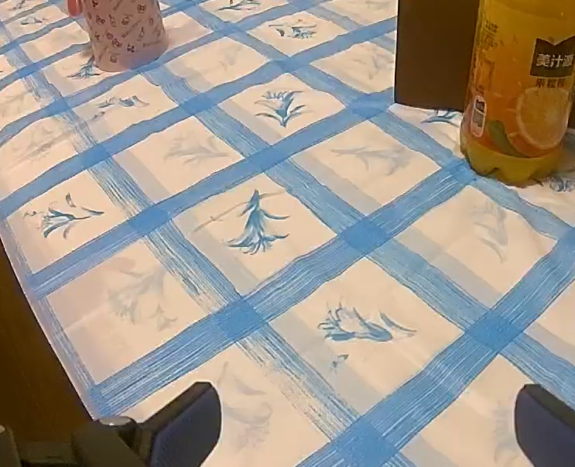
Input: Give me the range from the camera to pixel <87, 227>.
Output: 43.7 centimetres.
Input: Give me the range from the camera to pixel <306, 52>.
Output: 60.8 centimetres.
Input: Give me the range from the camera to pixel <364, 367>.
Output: 33.2 centimetres.
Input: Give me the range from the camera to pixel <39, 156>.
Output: 51.1 centimetres.
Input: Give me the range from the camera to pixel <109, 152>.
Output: 50.4 centimetres.
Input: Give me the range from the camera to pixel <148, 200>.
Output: 45.3 centimetres.
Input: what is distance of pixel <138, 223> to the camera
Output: 43.4 centimetres.
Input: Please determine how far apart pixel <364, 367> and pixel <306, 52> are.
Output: 39.1 centimetres.
